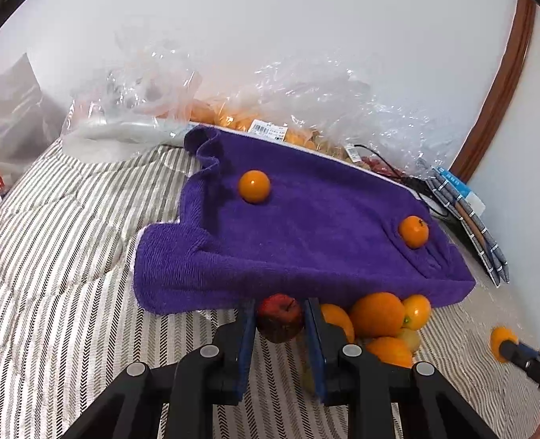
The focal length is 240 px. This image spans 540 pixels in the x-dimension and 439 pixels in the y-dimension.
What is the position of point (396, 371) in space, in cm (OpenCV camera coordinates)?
(4.3, 5.1, 6.3)

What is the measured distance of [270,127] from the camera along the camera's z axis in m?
0.370

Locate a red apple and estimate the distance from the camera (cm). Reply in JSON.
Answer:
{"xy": [280, 317], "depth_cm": 10.5}

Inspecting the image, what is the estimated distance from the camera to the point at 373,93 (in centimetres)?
45.2

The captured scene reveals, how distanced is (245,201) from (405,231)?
20.3cm

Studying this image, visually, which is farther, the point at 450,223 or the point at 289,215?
the point at 450,223

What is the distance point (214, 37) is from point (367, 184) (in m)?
0.363

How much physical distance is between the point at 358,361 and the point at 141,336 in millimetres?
118

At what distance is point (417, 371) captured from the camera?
56mm

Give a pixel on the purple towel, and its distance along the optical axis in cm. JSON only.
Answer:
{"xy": [303, 241], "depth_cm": 22.3}

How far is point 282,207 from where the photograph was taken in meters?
0.252

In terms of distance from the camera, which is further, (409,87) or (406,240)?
(409,87)

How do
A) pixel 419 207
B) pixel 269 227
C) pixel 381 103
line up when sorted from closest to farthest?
pixel 269 227 → pixel 419 207 → pixel 381 103

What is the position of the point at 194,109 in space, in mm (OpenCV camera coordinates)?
(-122, -179, 354)

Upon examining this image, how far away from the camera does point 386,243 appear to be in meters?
0.269

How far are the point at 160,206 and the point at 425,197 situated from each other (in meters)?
0.474

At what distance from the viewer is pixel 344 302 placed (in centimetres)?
16.0

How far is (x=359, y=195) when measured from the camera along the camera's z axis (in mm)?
340

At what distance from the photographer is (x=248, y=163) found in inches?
11.50
